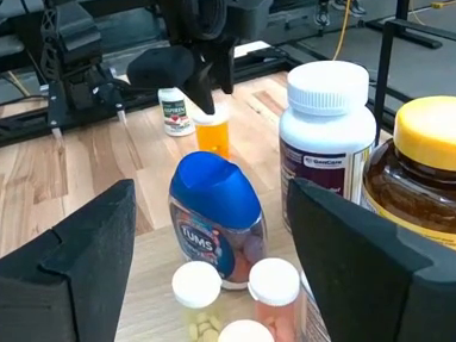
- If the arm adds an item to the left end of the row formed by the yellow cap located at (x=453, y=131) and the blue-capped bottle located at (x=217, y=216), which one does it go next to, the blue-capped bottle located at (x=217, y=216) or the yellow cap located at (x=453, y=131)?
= the blue-capped bottle
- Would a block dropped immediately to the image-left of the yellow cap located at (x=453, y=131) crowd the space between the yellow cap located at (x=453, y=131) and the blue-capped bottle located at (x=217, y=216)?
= yes
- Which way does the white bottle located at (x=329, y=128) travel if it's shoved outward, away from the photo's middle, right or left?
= right
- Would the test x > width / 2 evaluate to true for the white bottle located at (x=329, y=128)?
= yes
